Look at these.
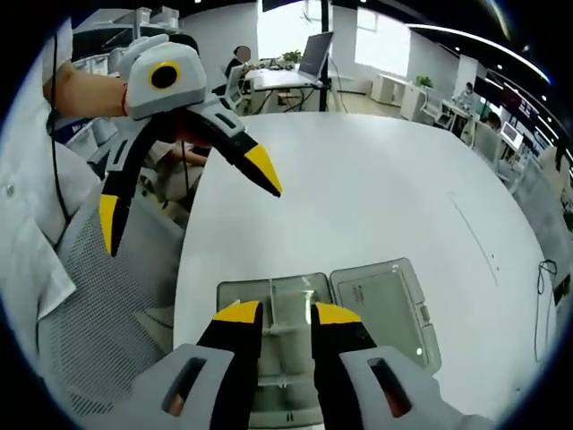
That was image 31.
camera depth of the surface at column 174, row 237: 26.5 centimeters
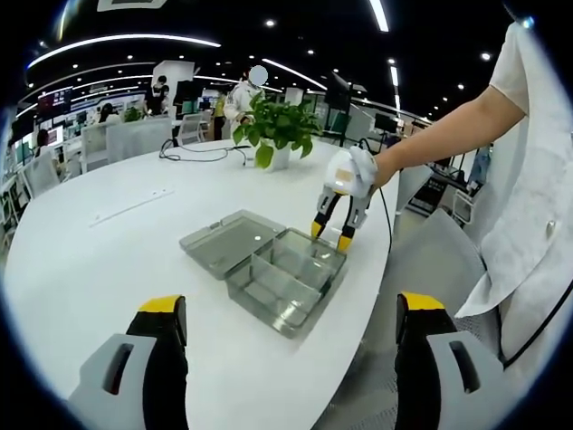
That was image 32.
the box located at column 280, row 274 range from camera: 24.5 centimeters
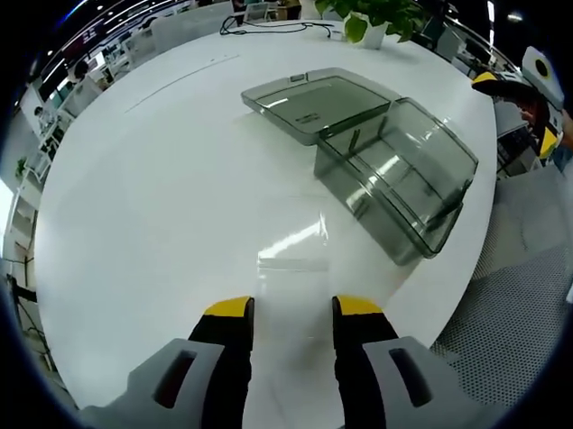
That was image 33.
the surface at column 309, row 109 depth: 16.9 centimeters
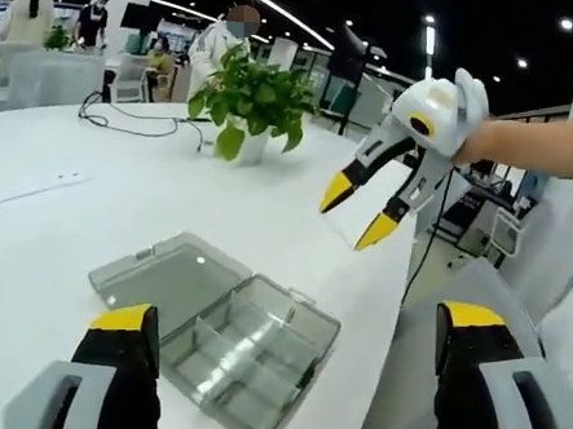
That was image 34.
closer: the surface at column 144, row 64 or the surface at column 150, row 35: the surface at column 144, row 64
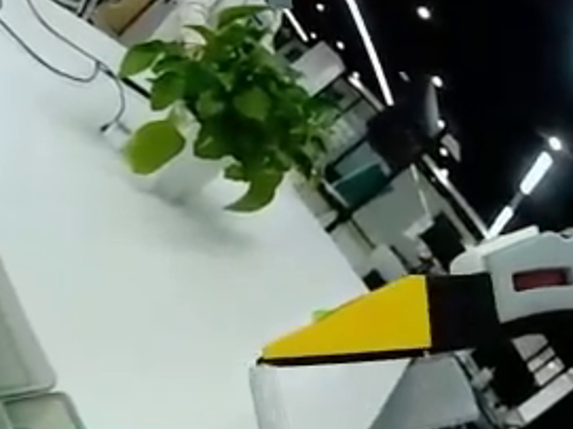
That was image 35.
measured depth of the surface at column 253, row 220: 103.8 centimeters
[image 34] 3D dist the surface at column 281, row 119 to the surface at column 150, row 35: 357.5 centimeters
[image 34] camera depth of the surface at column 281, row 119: 66.3 centimeters
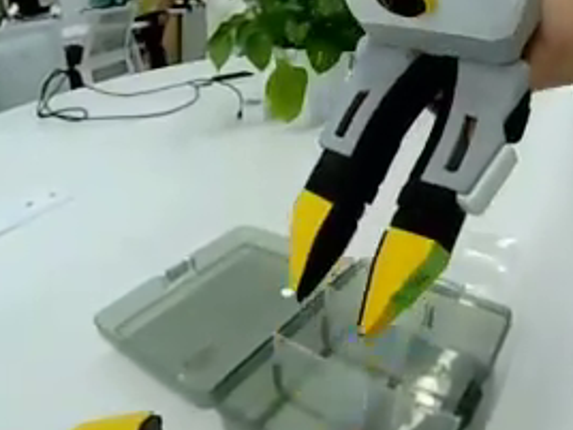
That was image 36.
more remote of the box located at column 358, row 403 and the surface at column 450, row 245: the box located at column 358, row 403
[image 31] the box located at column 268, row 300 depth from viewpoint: 21.2 centimeters
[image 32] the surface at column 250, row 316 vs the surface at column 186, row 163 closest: the surface at column 250, row 316
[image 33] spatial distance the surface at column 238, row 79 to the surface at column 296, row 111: 18.1 centimeters
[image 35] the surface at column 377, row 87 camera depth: 578.1 centimeters
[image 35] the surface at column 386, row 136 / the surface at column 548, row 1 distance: 220.5 centimeters
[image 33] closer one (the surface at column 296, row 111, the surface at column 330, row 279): the surface at column 330, row 279
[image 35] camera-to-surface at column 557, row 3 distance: 273.6 centimeters
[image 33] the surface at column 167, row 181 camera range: 16.6 centimeters
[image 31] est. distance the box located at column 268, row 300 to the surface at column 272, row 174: 14.6 centimeters
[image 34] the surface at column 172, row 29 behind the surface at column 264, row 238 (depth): 362.3 centimeters
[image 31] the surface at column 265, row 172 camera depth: 15.7 centimeters
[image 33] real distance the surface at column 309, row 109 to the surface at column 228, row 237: 14.3 centimeters
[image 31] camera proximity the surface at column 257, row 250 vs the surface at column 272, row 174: the surface at column 272, row 174
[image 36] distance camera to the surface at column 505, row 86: 16.2 centimeters
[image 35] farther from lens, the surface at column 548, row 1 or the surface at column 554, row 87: the surface at column 554, row 87
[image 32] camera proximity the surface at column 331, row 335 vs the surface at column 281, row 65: the surface at column 331, row 335
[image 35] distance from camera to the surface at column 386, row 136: 209.5 centimeters
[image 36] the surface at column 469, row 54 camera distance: 16.9 centimeters
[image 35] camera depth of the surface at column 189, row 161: 65.6 centimeters
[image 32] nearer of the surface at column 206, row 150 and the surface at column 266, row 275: the surface at column 266, row 275
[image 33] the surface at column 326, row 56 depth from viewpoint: 31.1 centimeters
